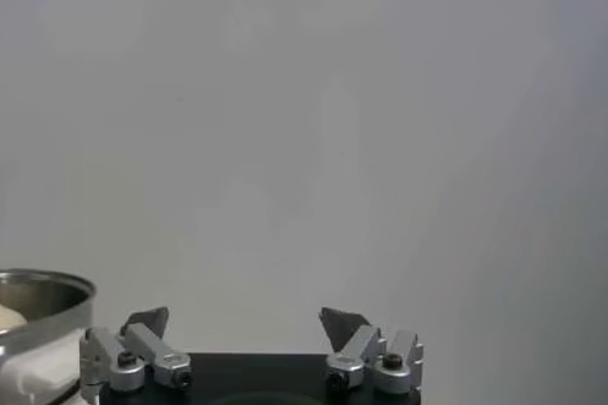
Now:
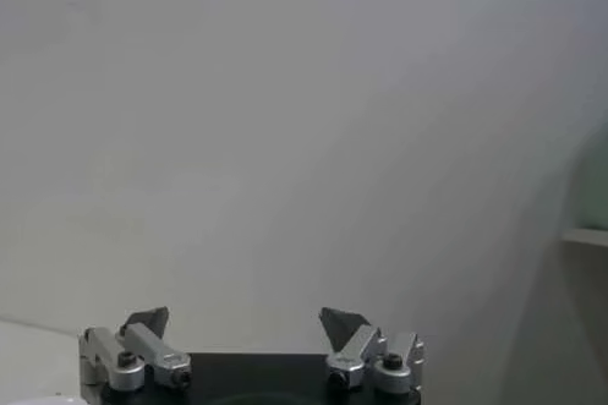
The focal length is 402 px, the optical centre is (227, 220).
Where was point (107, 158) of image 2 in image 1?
[233, 233]
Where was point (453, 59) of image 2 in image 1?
[593, 68]
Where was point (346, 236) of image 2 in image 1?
[495, 277]
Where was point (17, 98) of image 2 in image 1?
[144, 191]
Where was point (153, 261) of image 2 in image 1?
[293, 325]
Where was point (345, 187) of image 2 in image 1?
[485, 226]
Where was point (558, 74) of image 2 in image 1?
out of view
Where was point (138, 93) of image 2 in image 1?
[254, 167]
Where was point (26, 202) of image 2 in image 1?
[166, 284]
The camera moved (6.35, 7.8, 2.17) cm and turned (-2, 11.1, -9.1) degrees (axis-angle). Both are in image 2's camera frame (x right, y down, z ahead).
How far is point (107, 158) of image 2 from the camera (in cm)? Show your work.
Match in image 1: (233, 233)
Lens distortion: small
With the camera's turn undone = (233, 233) rotated by (2, -11.1, 9.1) degrees = (154, 214)
Disparity in y = 214 − 158 = 56 px
Pixels from centre = 214 − 220 = -6 px
Depth = (focal length × move down − pixels from centre × move ahead) ÷ disparity = (402 × 7.8 − (-6) × 2.17) ÷ 56 = (3135.6 − (-13.02)) ÷ 56 = 3148.62 ÷ 56 = 56.2 cm
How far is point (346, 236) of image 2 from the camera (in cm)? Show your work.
Match in image 1: (495, 277)
Lens distortion: small
With the camera's turn undone = (495, 277) rotated by (2, -11.1, 9.1) degrees = (384, 290)
Disparity in y = 290 − 236 = 54 px
Pixels from centre = 290 − 220 = 70 px
Depth = (focal length × move down − pixels from centre × move ahead) ÷ disparity = (402 × 7.8 − 70 × 2.17) ÷ 54 = (3135.6 − 151.9) ÷ 54 = 2983.7 ÷ 54 = 55.3 cm
